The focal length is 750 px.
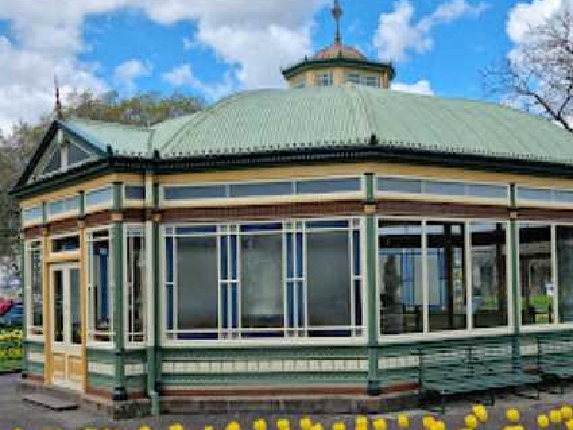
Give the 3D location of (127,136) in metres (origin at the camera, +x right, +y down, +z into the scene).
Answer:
(-2.65, -1.30, 12.65)

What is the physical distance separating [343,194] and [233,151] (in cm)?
183

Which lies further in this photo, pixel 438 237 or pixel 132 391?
pixel 438 237

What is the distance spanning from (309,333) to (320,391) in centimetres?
88

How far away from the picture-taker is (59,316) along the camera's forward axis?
1319cm

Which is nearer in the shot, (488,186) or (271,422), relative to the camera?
(271,422)

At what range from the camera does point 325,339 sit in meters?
11.3

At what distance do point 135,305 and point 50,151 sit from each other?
3972 millimetres

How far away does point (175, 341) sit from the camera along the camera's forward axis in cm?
1162

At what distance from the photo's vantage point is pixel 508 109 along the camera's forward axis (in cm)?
1593

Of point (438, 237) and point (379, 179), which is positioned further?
point (438, 237)

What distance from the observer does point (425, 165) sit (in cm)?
1192

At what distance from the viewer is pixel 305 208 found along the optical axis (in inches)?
455

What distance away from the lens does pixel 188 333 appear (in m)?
11.7

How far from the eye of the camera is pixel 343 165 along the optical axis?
11485 mm

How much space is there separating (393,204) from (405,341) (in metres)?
2.11

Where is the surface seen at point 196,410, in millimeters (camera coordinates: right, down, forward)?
(-1366, 2956, 11272)

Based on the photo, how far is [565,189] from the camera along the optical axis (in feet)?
45.2

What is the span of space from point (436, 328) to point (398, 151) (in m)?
2.96

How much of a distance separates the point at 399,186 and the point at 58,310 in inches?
249

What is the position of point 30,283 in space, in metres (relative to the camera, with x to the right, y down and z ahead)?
(-4.82, 1.30, 14.16)
